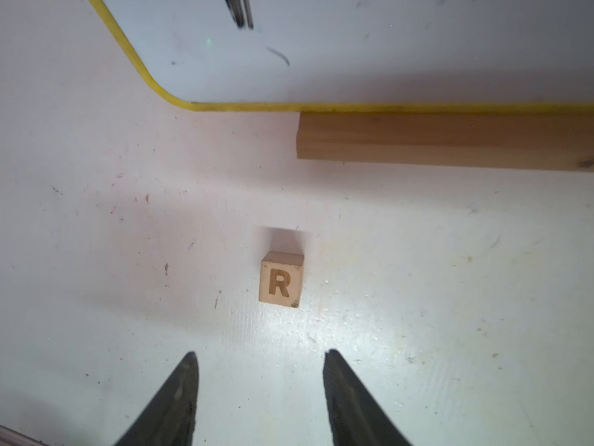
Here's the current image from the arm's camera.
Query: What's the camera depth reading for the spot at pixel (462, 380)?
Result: 7.9 inches
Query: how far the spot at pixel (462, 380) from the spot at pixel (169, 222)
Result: 10.2 inches
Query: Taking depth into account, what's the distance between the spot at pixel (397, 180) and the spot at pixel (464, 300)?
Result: 3.7 inches
